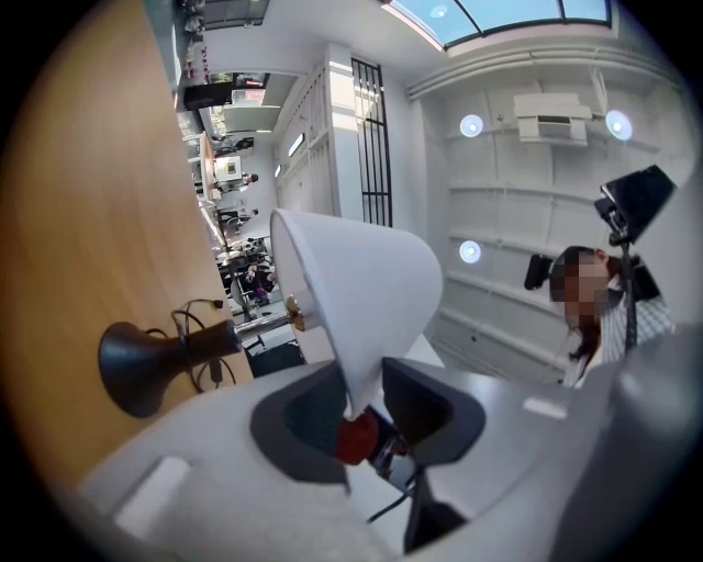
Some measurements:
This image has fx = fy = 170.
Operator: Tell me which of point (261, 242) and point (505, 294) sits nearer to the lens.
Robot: point (505, 294)
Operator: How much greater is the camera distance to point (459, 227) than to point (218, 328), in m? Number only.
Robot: 3.92
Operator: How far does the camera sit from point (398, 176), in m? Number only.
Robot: 3.19
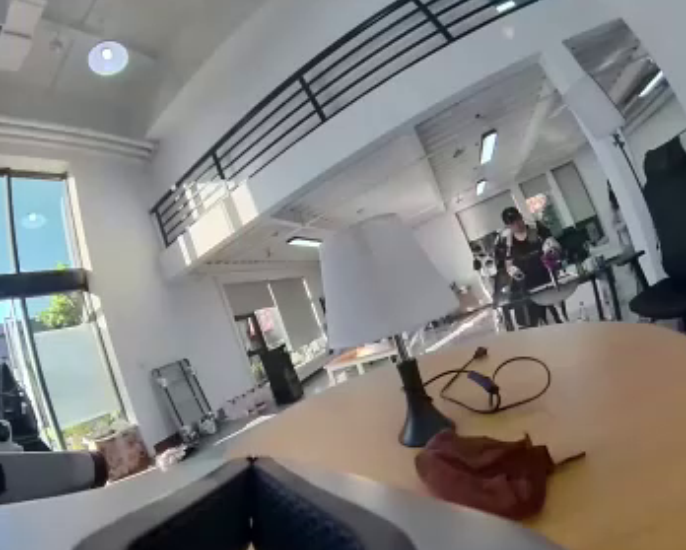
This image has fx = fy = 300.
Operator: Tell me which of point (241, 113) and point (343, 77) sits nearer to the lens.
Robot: point (343, 77)
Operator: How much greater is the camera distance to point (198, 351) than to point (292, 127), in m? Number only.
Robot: 0.68
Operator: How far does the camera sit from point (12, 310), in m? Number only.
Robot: 2.07
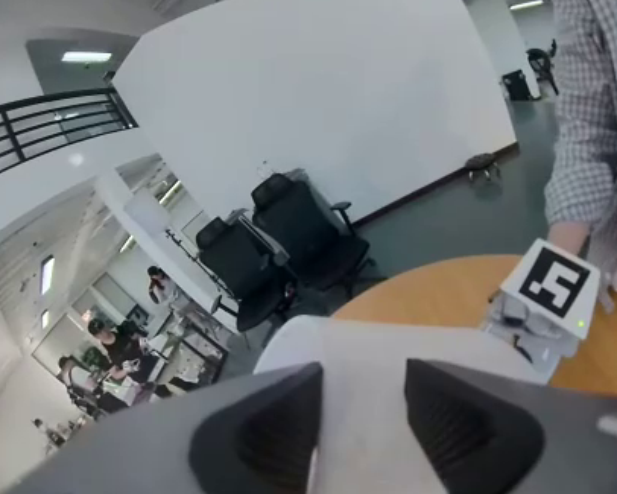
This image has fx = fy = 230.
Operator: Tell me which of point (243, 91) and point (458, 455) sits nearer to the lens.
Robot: point (458, 455)
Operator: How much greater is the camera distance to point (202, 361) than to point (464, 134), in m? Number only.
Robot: 0.43
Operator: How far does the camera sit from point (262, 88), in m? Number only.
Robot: 2.07
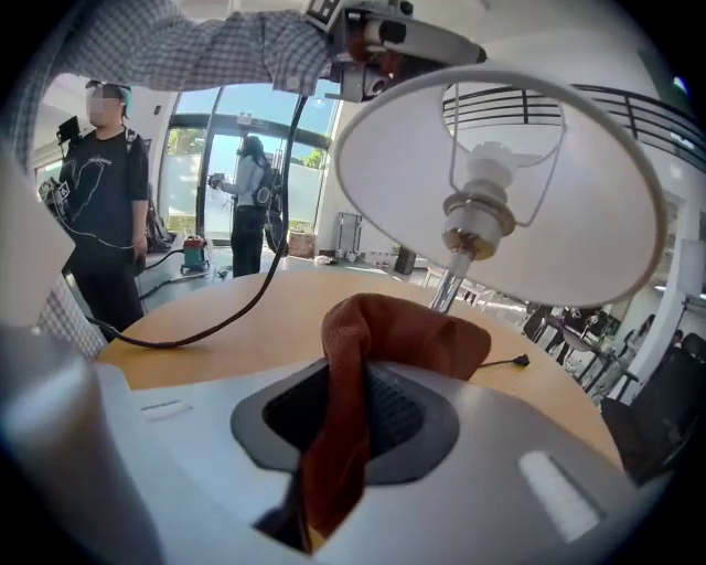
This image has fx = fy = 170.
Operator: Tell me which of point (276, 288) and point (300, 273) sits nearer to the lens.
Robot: point (276, 288)
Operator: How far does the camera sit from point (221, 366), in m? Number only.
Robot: 0.17
